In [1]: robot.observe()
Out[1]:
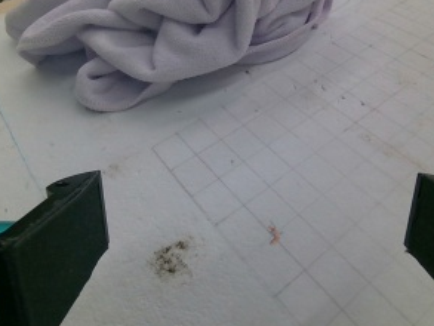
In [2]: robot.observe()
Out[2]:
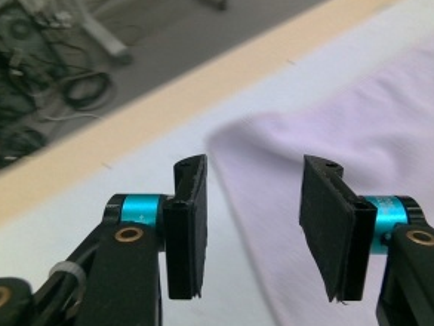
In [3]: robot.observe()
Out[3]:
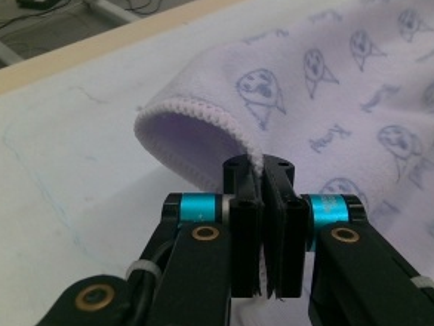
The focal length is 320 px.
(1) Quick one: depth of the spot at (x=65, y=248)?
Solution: 17.9 centimetres
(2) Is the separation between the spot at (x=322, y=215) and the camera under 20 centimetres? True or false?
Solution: true
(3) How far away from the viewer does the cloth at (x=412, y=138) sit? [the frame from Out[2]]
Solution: 24.2 centimetres
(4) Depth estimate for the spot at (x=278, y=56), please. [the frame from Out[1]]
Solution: 26.0 centimetres
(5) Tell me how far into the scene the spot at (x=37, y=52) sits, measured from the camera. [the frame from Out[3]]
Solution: 151.4 centimetres
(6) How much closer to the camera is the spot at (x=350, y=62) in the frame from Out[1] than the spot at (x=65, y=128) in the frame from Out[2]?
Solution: 100.6 centimetres
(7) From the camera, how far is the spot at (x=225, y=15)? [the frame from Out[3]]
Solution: 37.4 centimetres
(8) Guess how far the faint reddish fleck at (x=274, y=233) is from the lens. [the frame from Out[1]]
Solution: 17.1 centimetres
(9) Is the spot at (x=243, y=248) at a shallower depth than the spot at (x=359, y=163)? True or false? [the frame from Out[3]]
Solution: true
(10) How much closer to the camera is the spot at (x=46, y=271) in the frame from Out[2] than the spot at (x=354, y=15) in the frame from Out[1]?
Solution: 6.3 centimetres
